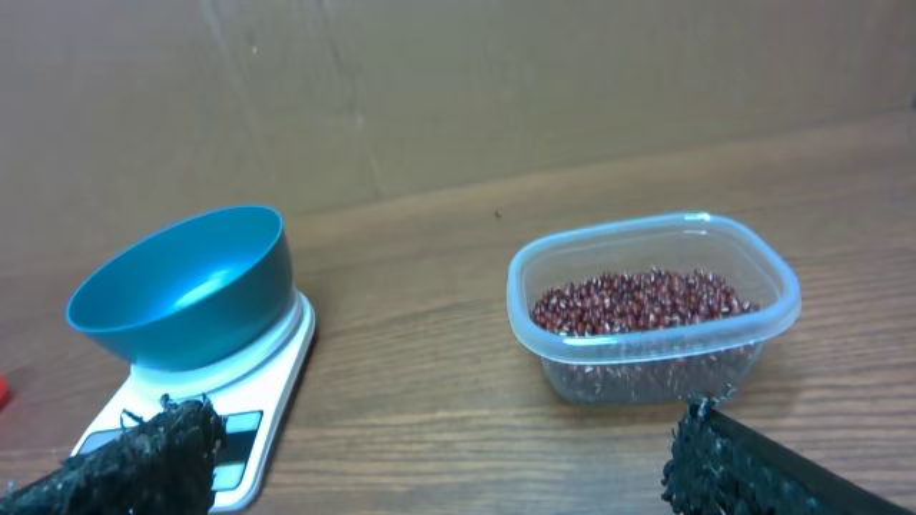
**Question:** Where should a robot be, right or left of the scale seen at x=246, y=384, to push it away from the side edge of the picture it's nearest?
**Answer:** left

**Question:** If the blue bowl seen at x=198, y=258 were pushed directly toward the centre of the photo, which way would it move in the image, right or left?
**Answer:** right

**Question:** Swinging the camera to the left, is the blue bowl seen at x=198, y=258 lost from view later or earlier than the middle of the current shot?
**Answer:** later

